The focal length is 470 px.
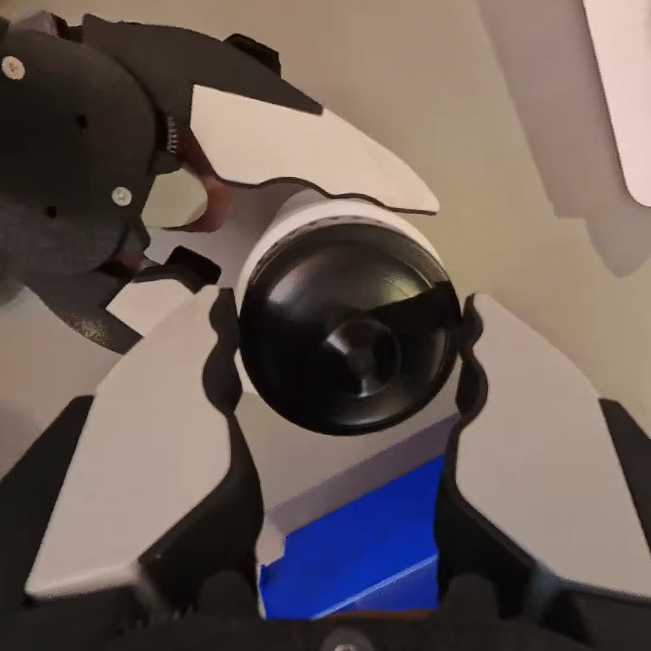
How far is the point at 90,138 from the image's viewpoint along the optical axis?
0.489ft

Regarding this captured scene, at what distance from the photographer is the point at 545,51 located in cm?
30.4

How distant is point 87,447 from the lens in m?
0.080

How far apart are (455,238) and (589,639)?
30.9cm

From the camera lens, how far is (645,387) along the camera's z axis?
15.40 inches

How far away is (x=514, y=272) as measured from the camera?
349mm

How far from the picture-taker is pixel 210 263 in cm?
20.8

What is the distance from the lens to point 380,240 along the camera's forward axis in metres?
0.125

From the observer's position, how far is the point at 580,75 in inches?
12.20

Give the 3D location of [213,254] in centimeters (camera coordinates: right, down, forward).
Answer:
(-7.4, -4.9, 32.6)

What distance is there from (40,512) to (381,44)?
0.312 metres

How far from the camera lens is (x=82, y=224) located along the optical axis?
0.520ft

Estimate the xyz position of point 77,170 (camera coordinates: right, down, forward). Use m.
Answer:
(-0.076, -0.048, 0.152)

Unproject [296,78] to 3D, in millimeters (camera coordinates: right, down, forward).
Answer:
(-17, -154, 297)
